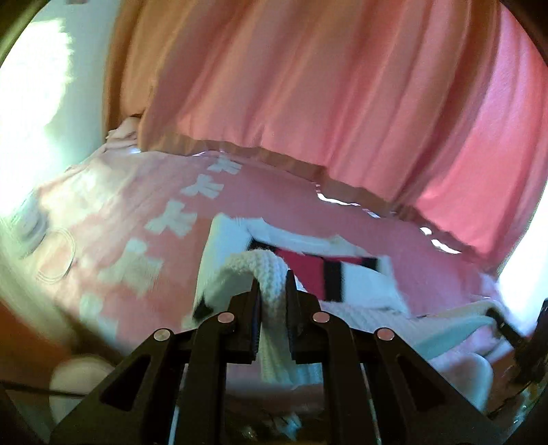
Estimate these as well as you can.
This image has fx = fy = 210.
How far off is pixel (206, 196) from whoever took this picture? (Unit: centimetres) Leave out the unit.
51.0
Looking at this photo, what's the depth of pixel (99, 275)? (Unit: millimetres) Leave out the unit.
268
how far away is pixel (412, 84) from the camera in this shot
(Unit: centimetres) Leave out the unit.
40.4
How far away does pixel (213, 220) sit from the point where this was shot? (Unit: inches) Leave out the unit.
16.9
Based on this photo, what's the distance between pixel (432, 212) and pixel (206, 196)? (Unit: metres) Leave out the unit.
0.836
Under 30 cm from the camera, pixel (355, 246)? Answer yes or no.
no
